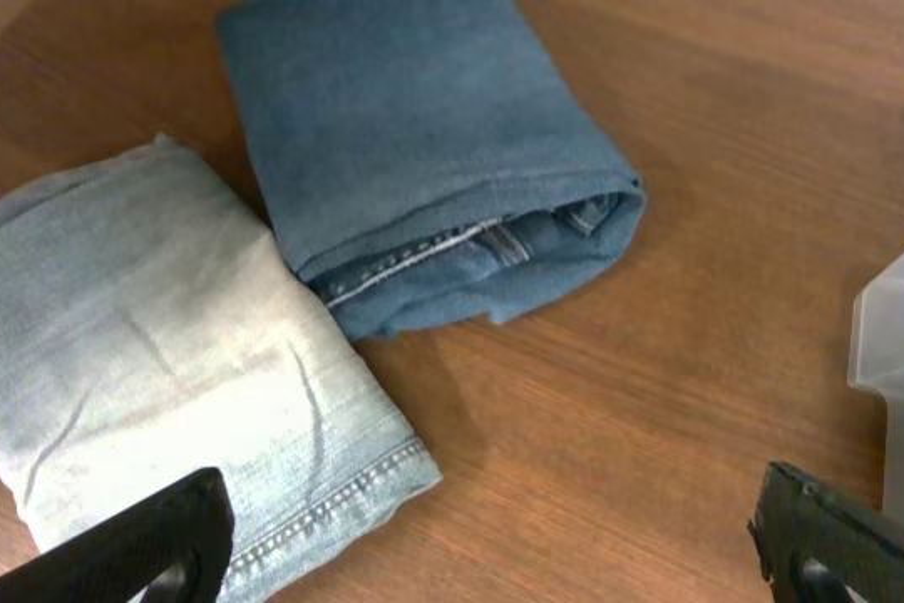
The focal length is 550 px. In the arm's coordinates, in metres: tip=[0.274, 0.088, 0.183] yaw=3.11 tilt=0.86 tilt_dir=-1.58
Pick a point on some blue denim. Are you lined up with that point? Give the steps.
Blue denim: at (454, 195)
Where the gripper would land if lowered straight down: (501, 519)
Offset right in the picture ~ -0.024 m
Offset up in the picture ~ 0.150 m
Picture right, in the arm's axes = (cos(yaw), sin(yaw)) = (cos(3.11), sin(3.11)) = (-1.000, 0.032)
Picture up, in the arm's axes = (-sin(yaw), cos(yaw)) = (-0.032, -1.000)
Move = offset right * picture right + offset up * picture up = -0.024 * (-1.000, 0.032) + 0.150 * (-0.032, -1.000) = (0.019, -0.151) m
Target = tip + move = (0.274, 0.088) + (0.019, -0.151) = (0.293, -0.063) m
Length of the move = sqrt(0.019**2 + (-0.151)**2) = 0.152 m
Lined up (within 0.02 m)? 0.152 >= 0.02, so no
